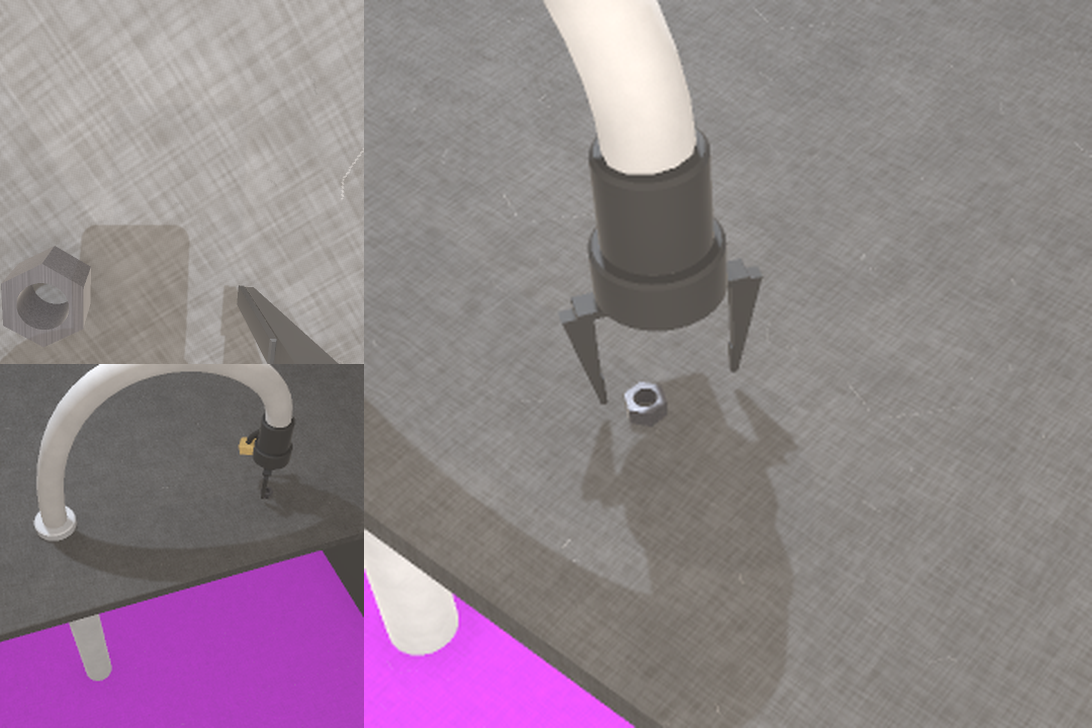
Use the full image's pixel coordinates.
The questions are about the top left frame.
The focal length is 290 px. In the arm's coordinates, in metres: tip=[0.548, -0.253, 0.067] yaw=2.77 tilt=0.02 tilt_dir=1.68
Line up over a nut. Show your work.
Nut: at (41, 312)
Spot straight below the gripper: (104, 269)
Gap right in the picture ≈ -0.021 m
Gap up in the picture ≈ -0.014 m
Picture right, in the arm's axes = (cos(yaw), sin(yaw)) = (cos(2.77), sin(2.77)) = (-0.932, 0.363)
Picture up, in the arm's axes = (-sin(yaw), cos(yaw)) = (-0.363, -0.932)
Move = gap right × picture right + gap up × picture up = -0.021 × (-0.932, 0.363) + (-0.014) × (-0.363, -0.932) = (0.025, 0.005) m
New position = tip + move = (0.548, -0.253) + (0.025, 0.005) = (0.573, -0.248) m
Length of the move = √(0.025² + 0.005²) = 0.025 m
Lined up before moving (within 0.02 m)? 0.025 ≥ 0.02, so no
